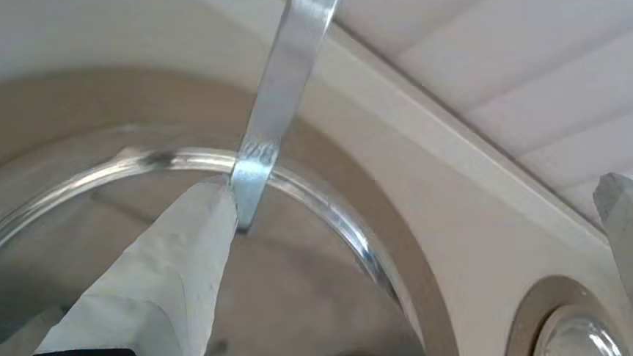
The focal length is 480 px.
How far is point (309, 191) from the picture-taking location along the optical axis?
0.290 m

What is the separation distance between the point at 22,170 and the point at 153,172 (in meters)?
0.053

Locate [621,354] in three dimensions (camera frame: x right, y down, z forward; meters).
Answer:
(0.325, 0.188, 0.457)

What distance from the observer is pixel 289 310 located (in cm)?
25.0

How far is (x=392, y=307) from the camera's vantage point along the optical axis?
294 millimetres

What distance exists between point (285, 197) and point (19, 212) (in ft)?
0.419

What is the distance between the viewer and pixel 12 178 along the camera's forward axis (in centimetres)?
19.5

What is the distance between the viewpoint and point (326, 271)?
0.906 ft

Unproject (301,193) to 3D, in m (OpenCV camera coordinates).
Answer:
(-0.008, 0.009, 0.285)

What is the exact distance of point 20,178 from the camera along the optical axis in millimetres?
197

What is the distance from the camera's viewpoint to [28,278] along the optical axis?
185 millimetres

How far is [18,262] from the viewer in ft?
0.612

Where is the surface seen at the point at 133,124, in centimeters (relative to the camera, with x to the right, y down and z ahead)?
(-8.5, -2.5, 23.9)

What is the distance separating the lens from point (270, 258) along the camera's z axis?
0.839 ft

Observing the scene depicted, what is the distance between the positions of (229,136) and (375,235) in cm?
11.3
